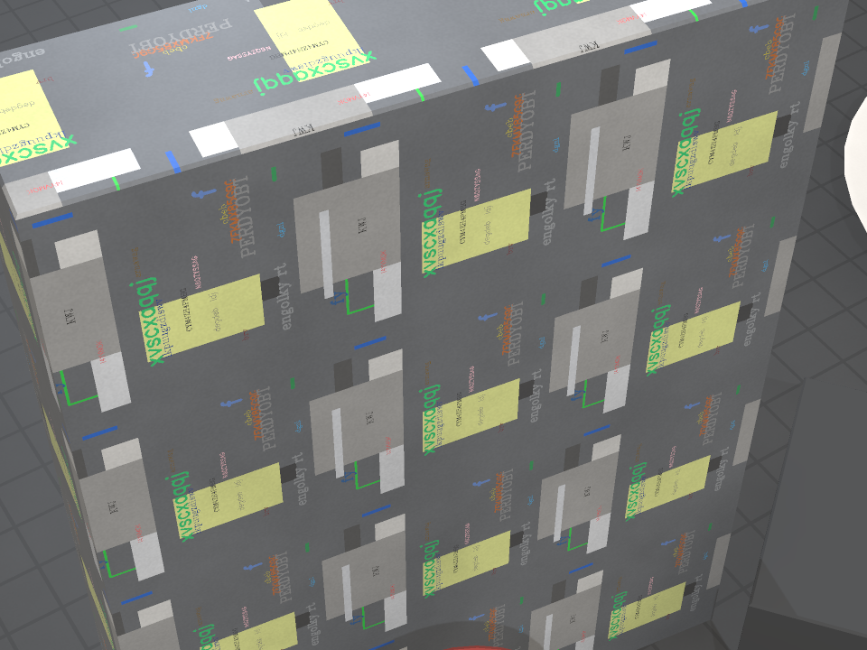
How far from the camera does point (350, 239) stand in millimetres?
401

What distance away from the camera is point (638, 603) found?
58.7cm

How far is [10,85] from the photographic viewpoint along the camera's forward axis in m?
0.38

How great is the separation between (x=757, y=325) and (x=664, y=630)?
0.510ft

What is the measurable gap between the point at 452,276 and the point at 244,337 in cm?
5.5

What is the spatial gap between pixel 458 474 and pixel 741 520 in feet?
0.66

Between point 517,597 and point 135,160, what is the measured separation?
0.24m

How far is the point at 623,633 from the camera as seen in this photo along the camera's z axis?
598 mm

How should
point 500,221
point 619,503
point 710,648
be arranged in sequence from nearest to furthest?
point 500,221 < point 619,503 < point 710,648

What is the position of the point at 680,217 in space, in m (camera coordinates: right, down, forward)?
(0.065, -0.028, 0.449)

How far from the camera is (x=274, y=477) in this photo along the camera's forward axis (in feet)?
1.48

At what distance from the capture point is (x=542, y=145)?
407 mm

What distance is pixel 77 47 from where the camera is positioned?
0.39 metres

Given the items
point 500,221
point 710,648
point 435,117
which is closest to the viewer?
point 435,117

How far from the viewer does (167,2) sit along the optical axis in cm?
87.2

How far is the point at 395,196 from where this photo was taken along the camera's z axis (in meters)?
0.40

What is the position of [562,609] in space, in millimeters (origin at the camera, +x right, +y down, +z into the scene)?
(43, 95, 567)

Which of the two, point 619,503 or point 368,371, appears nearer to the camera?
point 368,371

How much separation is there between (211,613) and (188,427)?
82 millimetres

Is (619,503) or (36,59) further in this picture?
(619,503)

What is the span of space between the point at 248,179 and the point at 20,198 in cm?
4.9

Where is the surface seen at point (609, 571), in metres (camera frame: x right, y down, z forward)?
(0.058, 0.081, 0.563)

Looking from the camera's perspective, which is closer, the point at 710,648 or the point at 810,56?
the point at 810,56
